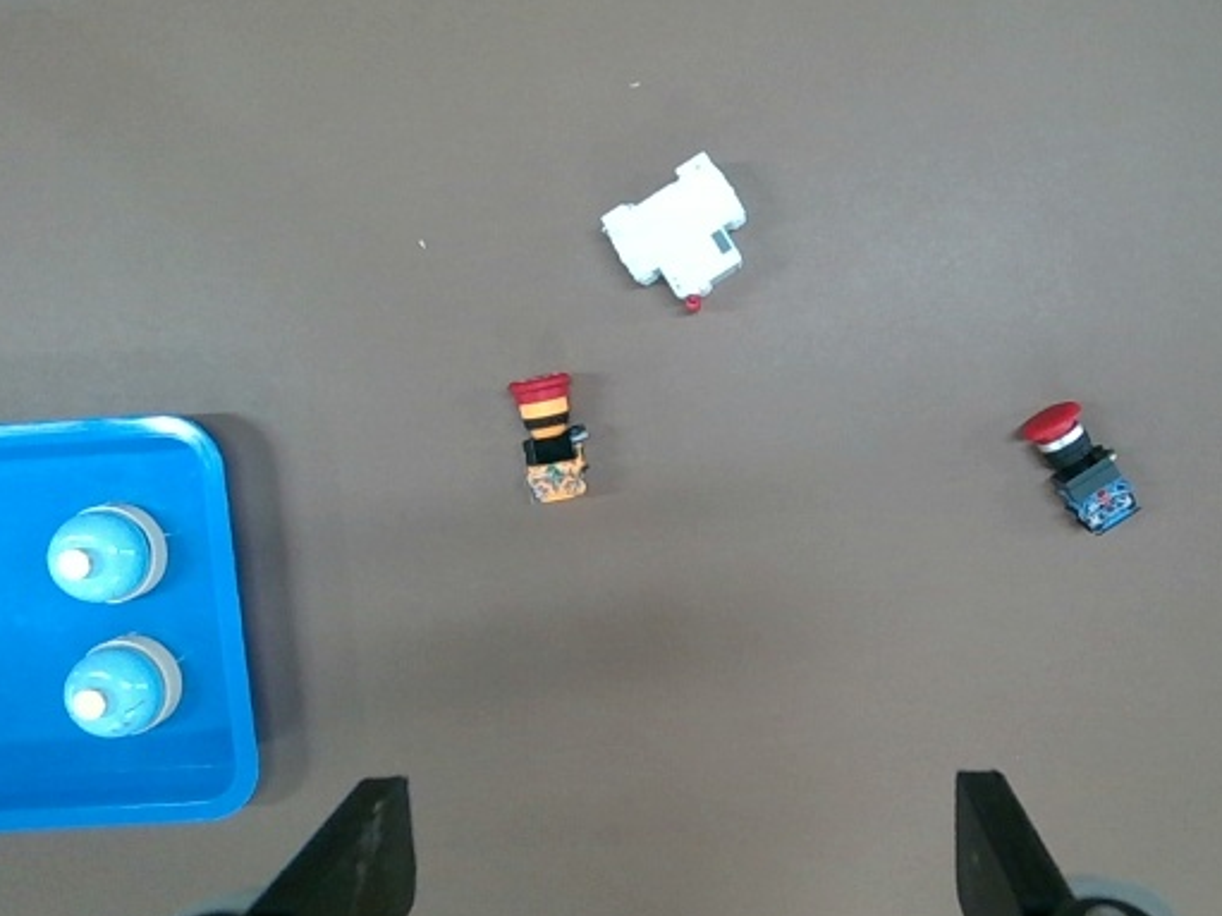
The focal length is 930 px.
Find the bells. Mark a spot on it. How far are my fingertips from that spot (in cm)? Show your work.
Where the fingertips would meet: at (683, 790), depth ~ 16.4 cm
Bells: at (106, 558), depth ~ 57.1 cm
Forward = object depth - fingertip depth = 57.1 - 16.4 = 40.7 cm
Right of the fingertips ~ -38.7 cm
Down from the fingertips ~ 0.6 cm
Total distance = sqrt(forward**2 + right**2 + down**2) = sqrt(40.7**2 + (-38.7)**2 + 0.6**2) = 56.2 cm
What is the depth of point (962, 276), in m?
0.576
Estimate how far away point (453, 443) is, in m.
0.595
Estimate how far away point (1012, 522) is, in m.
0.590
